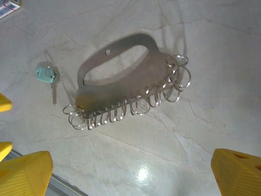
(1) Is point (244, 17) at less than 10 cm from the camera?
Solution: no
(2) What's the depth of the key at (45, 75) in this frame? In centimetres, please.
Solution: 26.0 cm
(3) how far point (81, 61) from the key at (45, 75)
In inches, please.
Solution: 2.9 in
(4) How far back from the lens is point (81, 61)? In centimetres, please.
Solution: 23.4 cm
